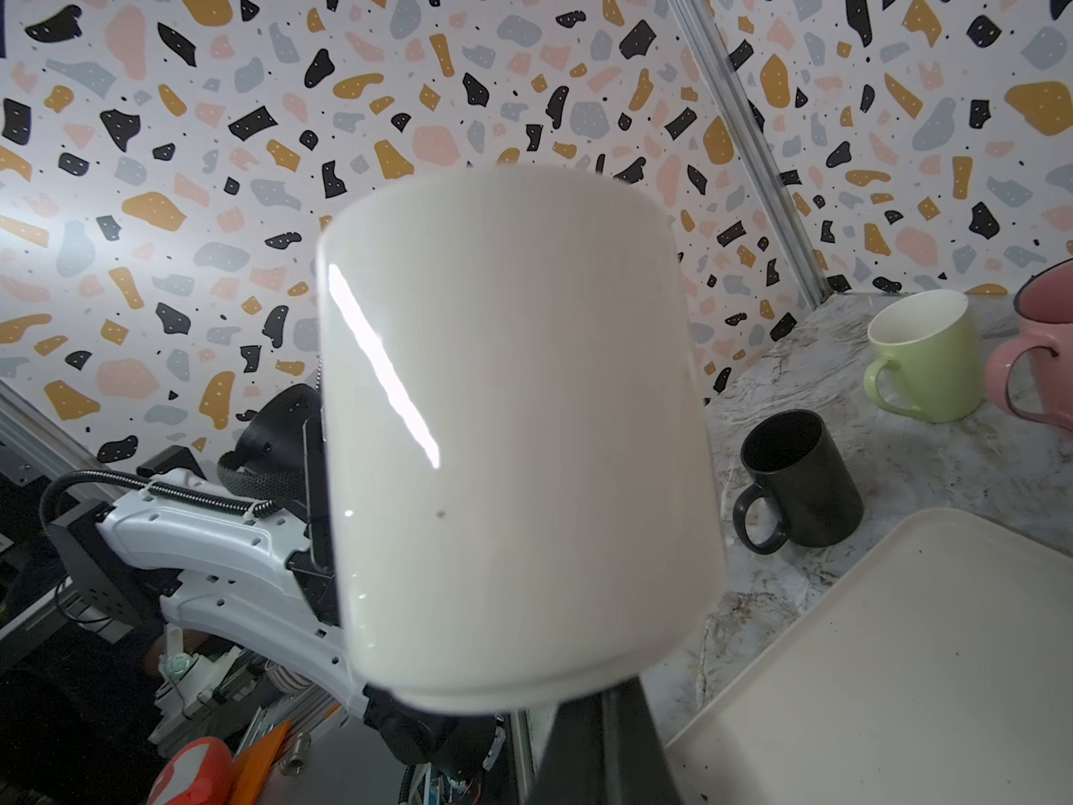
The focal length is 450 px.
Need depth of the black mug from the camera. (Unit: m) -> 0.402 meters
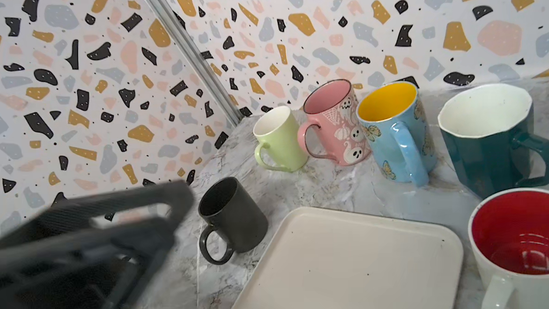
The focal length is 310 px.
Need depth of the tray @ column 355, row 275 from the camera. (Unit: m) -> 0.396 meters
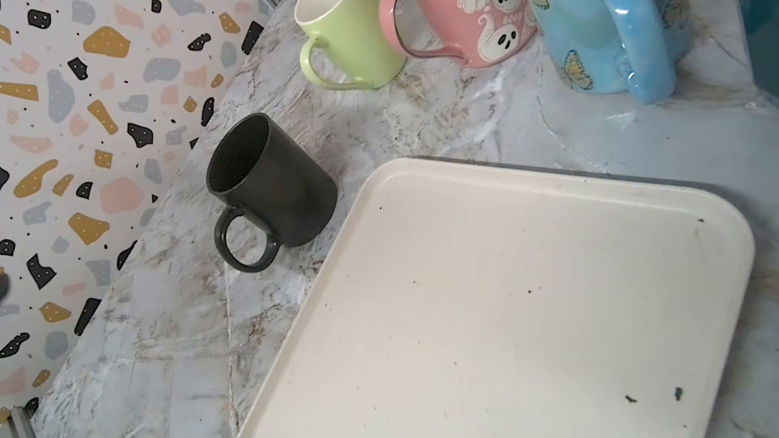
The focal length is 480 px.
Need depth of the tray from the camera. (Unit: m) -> 0.295 meters
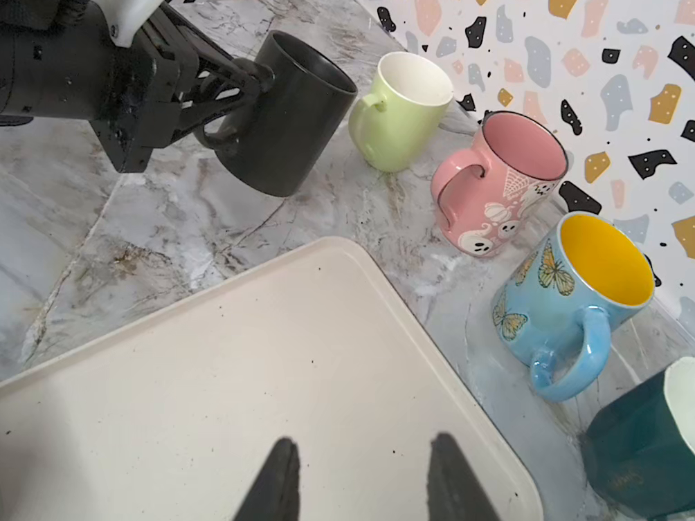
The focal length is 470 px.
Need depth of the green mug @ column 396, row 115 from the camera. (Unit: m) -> 0.459 meters
